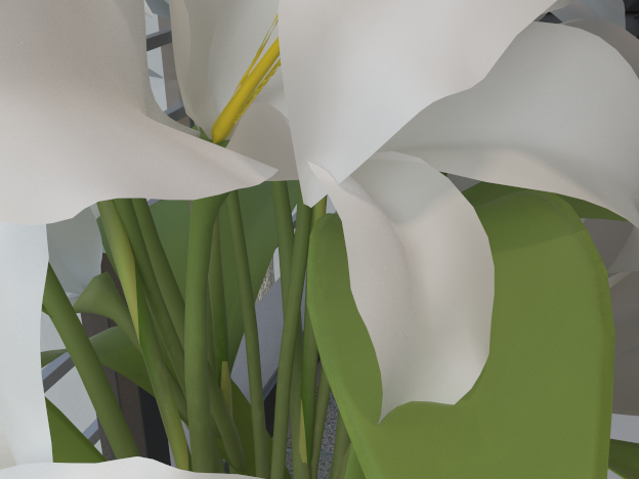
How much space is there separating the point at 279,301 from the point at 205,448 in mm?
3250

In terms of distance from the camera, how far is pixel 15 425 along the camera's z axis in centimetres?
20

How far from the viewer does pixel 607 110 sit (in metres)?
0.21

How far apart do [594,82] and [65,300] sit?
0.56ft

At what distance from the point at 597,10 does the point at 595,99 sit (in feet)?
0.77

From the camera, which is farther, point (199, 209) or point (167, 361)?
point (167, 361)

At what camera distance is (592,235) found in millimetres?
334

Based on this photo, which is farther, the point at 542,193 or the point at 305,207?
the point at 305,207

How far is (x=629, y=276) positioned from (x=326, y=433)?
152cm

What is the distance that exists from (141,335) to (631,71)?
17cm

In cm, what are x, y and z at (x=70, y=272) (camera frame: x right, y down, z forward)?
(-11, 1, 40)

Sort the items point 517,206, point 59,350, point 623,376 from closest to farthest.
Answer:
point 517,206
point 623,376
point 59,350

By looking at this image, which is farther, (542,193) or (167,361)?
(167,361)

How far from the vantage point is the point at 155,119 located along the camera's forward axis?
200 millimetres

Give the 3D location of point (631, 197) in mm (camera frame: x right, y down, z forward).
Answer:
(71, -10, 207)

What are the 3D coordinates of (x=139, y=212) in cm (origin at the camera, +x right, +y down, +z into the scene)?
(-7, -1, 35)

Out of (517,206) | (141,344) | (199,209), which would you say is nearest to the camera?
(517,206)

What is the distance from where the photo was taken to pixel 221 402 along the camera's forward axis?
393 mm

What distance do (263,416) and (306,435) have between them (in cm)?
3

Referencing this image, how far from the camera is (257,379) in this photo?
0.39 m

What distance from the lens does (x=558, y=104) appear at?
0.20 meters

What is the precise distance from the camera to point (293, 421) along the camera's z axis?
0.38 m

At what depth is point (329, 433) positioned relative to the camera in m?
1.80
